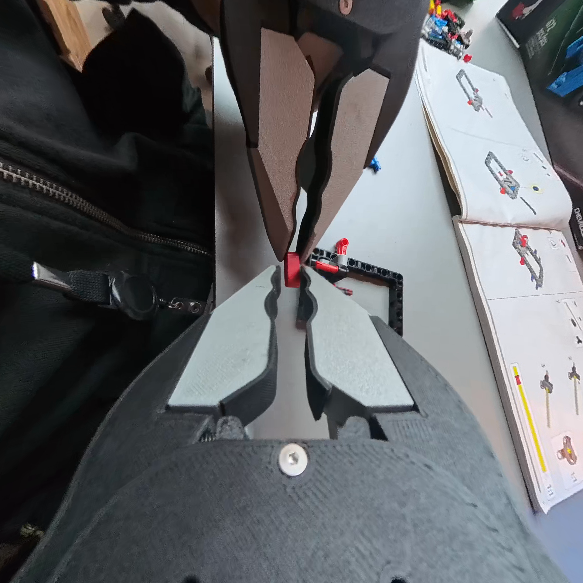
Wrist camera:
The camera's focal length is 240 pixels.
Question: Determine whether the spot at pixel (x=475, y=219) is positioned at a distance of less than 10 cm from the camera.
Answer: Nope.

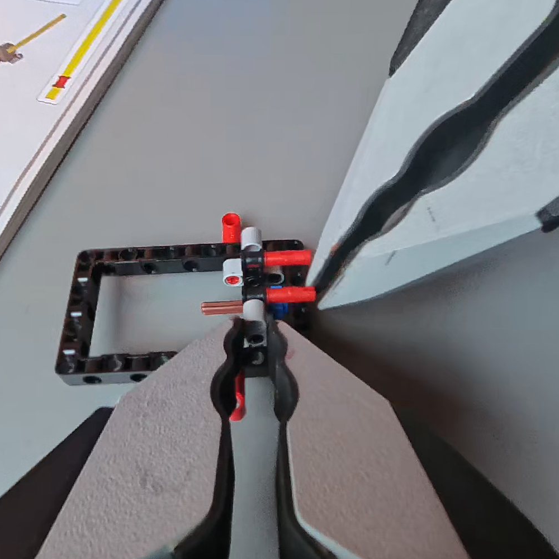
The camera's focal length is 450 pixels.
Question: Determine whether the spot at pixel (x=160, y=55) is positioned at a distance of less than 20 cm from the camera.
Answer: Nope.

